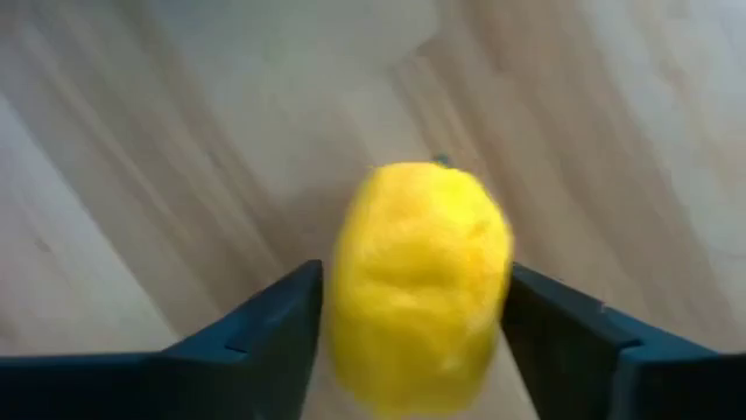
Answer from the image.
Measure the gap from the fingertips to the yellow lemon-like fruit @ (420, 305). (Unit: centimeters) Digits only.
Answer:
2.7
